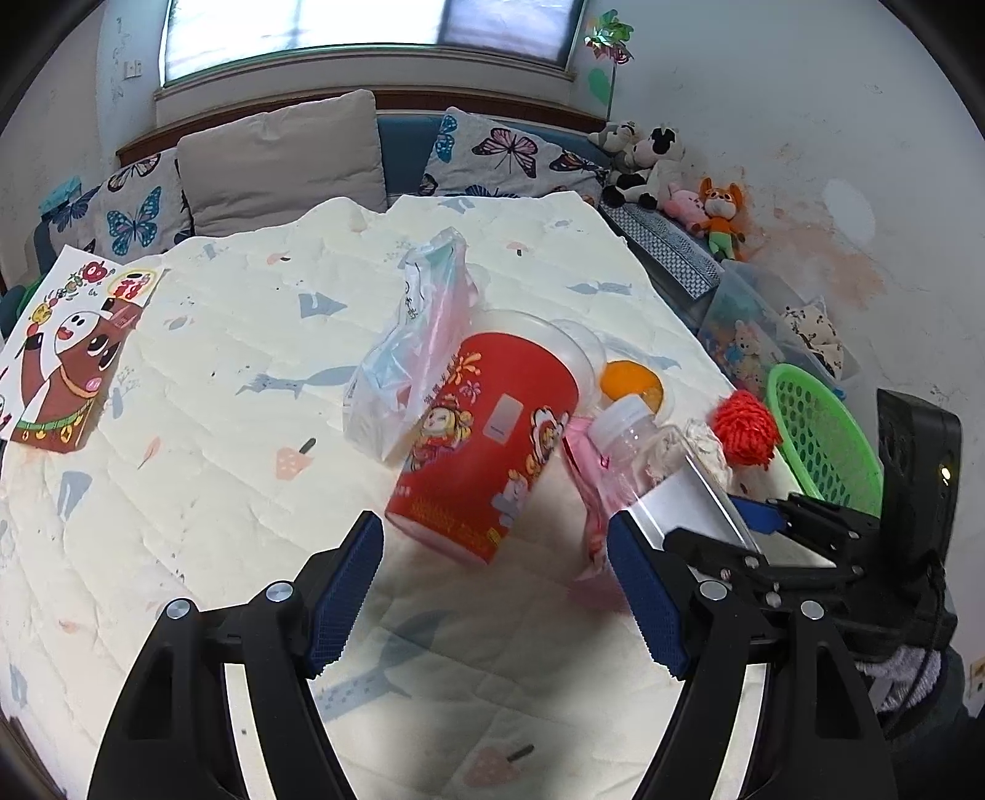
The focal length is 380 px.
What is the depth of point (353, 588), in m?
0.09
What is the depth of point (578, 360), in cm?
19.8
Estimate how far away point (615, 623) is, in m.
0.18
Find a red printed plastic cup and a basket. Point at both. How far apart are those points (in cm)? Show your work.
Red printed plastic cup: pixel (518, 376), depth ≈ 18.0 cm
Basket: pixel (808, 429), depth ≈ 42.7 cm
Offset in the image plane ≈ 47.1 cm
Depth offset = 42.7 − 18.0 = 24.7 cm
Distance = √(offset in the image plane² + depth offset²) = √(47.1² + 24.7²) = 53.2 cm
